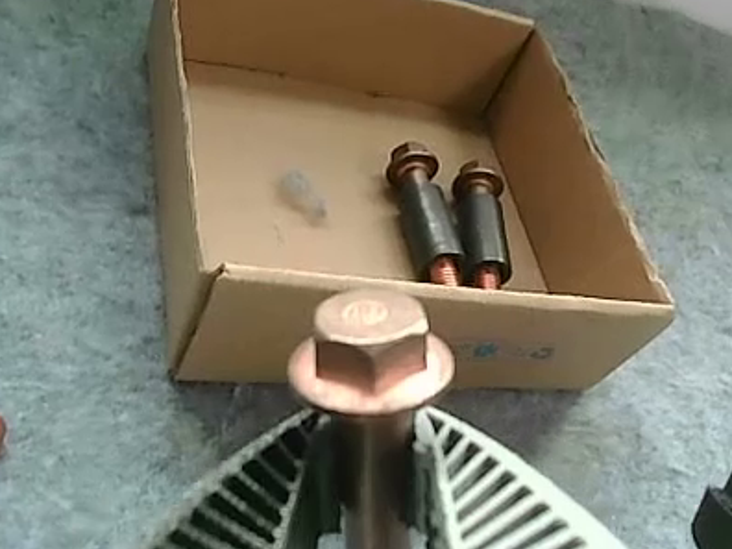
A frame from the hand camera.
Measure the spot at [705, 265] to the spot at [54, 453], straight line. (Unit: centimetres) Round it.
29 cm

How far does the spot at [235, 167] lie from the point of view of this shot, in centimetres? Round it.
30 cm

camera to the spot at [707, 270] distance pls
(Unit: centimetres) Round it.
38 cm

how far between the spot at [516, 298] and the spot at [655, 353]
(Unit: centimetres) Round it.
12 cm

